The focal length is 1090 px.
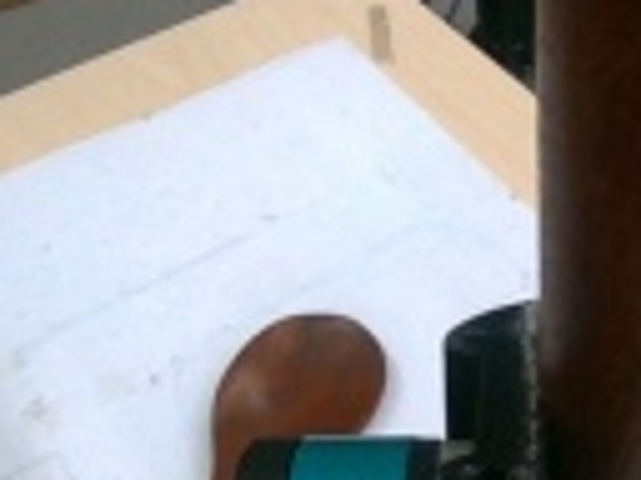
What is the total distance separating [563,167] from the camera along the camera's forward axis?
2.89 inches

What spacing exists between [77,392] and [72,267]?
3.41 inches

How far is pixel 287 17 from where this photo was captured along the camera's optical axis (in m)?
0.761

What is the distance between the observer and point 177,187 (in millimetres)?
638

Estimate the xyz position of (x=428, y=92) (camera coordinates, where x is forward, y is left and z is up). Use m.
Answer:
(0.680, -0.068, 0.090)

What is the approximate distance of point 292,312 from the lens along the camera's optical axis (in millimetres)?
555

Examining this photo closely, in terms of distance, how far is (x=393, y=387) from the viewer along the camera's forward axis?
50.9 centimetres

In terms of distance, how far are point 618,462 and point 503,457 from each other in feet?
0.043

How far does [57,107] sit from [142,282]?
18.4 cm

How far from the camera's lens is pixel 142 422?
20.54 inches

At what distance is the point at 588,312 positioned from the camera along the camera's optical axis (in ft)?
0.257

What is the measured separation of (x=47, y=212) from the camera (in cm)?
64.0

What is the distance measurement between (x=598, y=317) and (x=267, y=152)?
0.574 metres

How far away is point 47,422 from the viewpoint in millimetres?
532

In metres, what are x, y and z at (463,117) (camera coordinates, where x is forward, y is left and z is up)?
(0.655, -0.086, 0.072)

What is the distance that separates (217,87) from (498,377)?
621mm

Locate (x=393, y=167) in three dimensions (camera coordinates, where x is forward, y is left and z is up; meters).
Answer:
(0.620, -0.043, 0.040)
